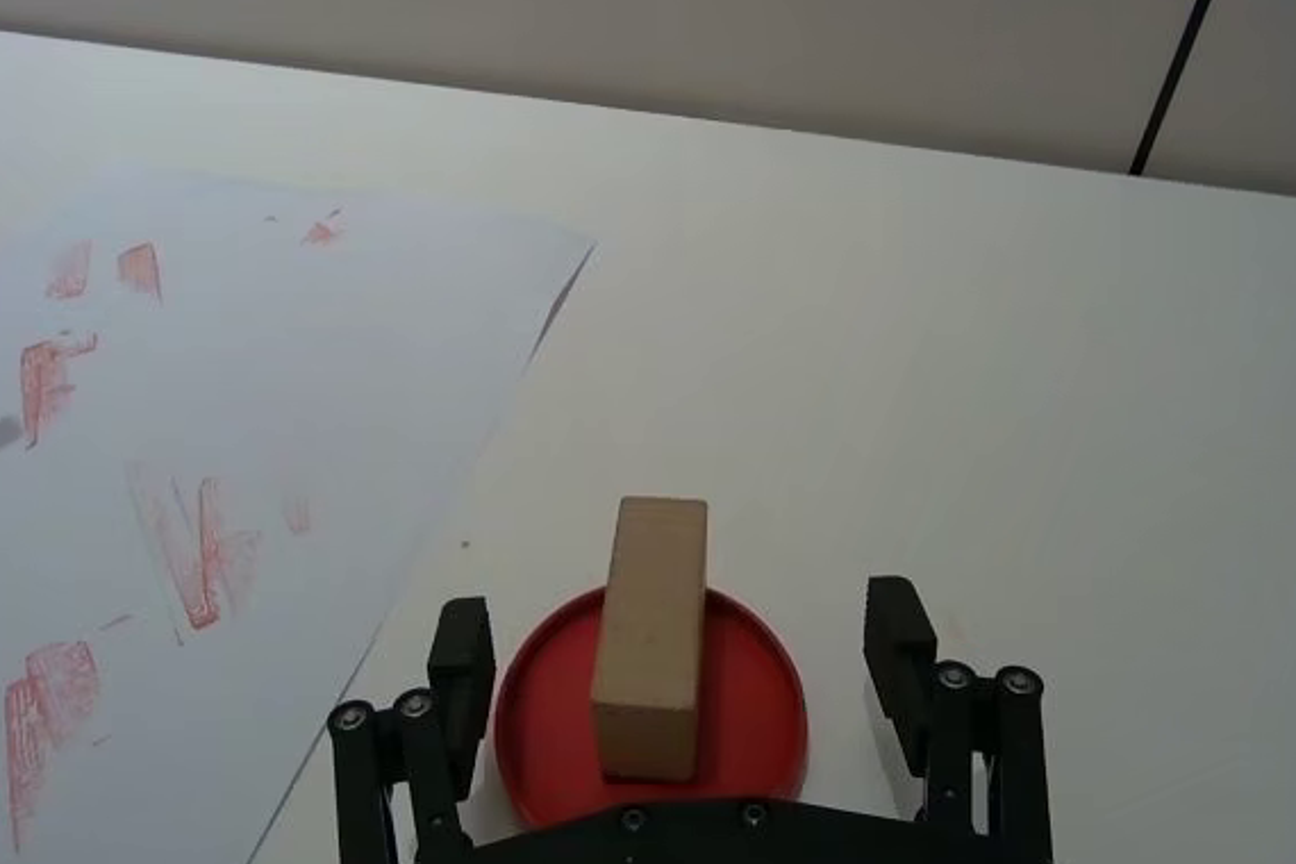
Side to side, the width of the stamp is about 1.8 centimeters.
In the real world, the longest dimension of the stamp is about 5.3 centimeters.
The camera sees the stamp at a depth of 16.4 centimeters.
